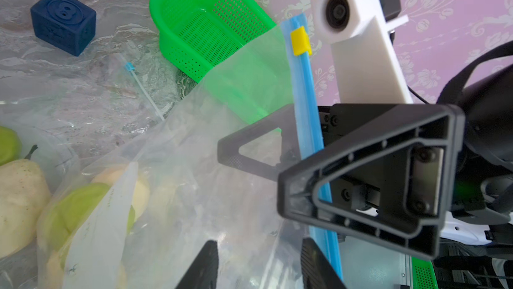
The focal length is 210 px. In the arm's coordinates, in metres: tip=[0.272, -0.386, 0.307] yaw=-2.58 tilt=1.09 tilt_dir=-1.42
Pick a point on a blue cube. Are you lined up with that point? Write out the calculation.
Blue cube: at (63, 19)
Going straight down, the gripper lands at: (135, 247)
Error right in the picture ≈ -0.166 m
Error up in the picture ≈ 0.268 m
Picture right, in the arm's axes = (cos(yaw), sin(yaw)) = (cos(-2.58), sin(-2.58)) = (-0.846, -0.533)
Picture up, in the arm's axes = (-sin(yaw), cos(yaw)) = (0.533, -0.846)
Move = error right × picture right + error up × picture up = -0.166 × (-0.846, -0.533) + 0.268 × (0.533, -0.846) = (0.283, -0.138) m
Target = tip + move = (0.272, -0.386) + (0.283, -0.138) = (0.555, -0.524) m
Length of the move = √(0.283² + (-0.138)²) = 0.315 m
Lined up (within 0.02 m)? 0.315 ≥ 0.02, so no
